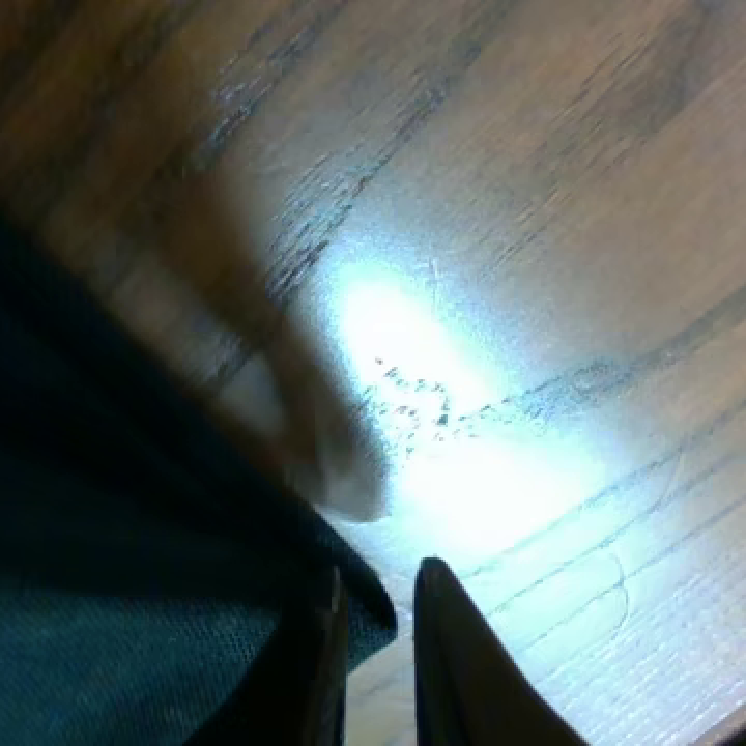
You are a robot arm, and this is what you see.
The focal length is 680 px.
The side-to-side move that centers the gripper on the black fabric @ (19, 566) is 1.8 in to the left.
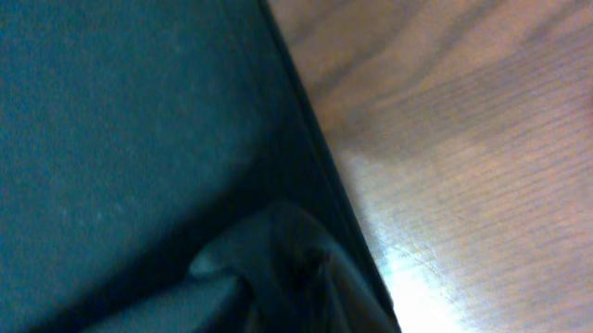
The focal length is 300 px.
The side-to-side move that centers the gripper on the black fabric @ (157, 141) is 2.7 in to the left.
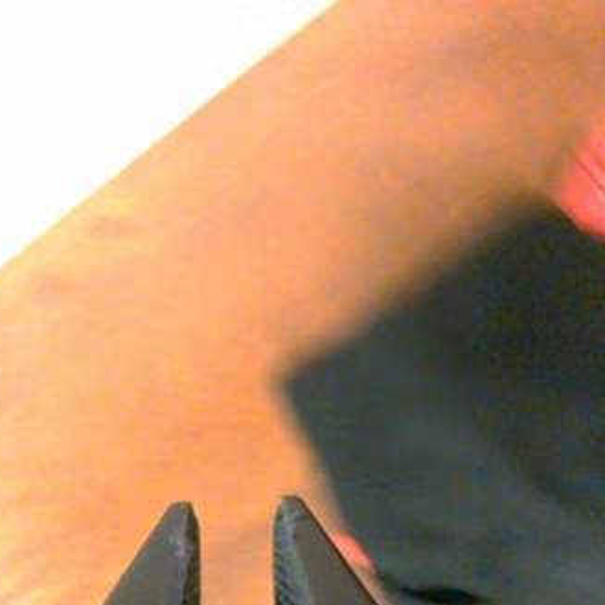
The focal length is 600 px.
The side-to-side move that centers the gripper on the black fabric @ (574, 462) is 6.3 in to the right.
